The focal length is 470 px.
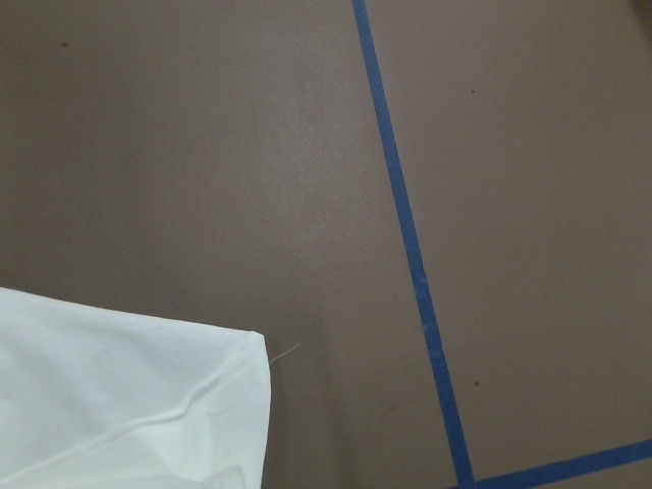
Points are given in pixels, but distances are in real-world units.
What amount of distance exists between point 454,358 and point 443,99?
0.19 meters

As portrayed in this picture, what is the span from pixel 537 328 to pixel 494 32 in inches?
9.44

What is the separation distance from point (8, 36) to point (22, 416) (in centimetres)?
24.9

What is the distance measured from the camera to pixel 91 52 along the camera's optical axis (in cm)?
32.3

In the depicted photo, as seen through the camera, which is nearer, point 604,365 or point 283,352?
point 283,352

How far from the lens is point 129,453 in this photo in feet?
0.81

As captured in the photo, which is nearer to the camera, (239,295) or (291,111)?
(239,295)

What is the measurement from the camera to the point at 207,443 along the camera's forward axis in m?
0.25

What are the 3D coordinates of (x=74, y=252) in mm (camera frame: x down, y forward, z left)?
(5, 278, 149)

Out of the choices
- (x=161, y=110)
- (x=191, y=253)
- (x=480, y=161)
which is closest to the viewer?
(x=191, y=253)

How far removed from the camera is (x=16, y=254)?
27.3cm

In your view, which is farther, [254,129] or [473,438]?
[254,129]

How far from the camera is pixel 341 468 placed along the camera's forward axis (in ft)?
0.86

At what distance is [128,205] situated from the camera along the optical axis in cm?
29.2

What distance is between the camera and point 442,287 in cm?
30.4

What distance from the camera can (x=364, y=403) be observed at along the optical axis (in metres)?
0.27

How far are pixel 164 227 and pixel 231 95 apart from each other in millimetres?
106

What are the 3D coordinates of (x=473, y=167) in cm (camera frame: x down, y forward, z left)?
(-5.4, 33.7, -10.4)

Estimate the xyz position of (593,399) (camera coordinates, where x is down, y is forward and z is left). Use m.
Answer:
(0.098, 0.295, -0.167)

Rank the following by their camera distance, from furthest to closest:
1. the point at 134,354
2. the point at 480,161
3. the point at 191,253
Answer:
the point at 480,161 → the point at 191,253 → the point at 134,354

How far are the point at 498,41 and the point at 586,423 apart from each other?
0.949 ft

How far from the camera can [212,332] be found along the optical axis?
0.27 metres

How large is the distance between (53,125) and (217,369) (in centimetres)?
18.9
